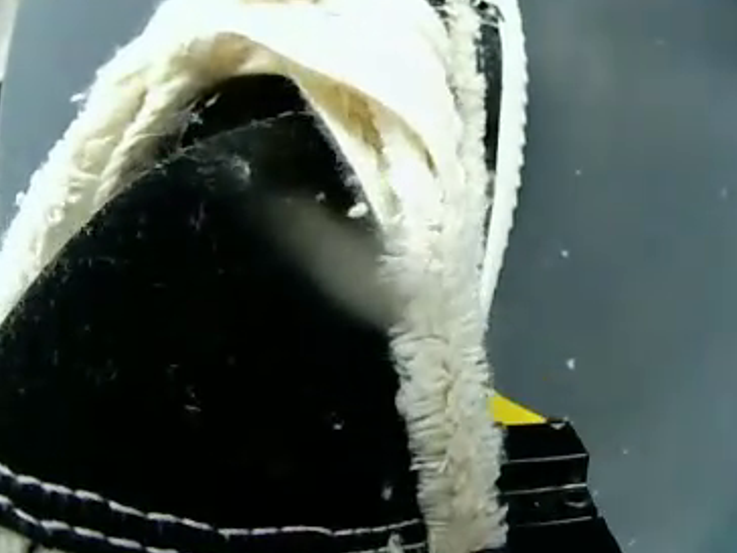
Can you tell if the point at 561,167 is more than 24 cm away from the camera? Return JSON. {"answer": false}
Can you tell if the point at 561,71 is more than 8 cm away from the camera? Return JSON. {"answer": true}
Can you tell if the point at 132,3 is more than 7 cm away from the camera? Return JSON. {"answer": true}
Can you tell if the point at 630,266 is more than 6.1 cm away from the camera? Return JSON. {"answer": true}
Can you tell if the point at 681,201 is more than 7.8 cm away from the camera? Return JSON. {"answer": true}
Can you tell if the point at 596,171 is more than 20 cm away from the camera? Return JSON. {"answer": false}
